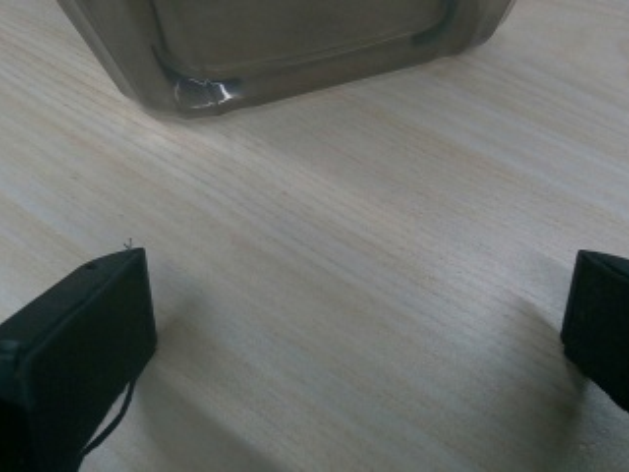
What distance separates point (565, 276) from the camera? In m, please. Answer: 0.103 m.
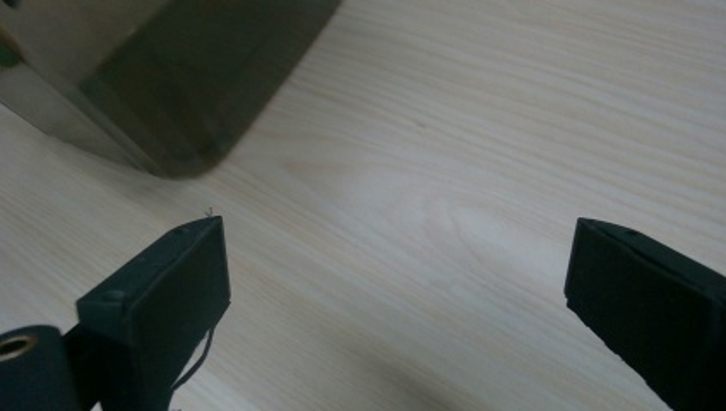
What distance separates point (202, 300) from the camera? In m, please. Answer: 0.076 m.
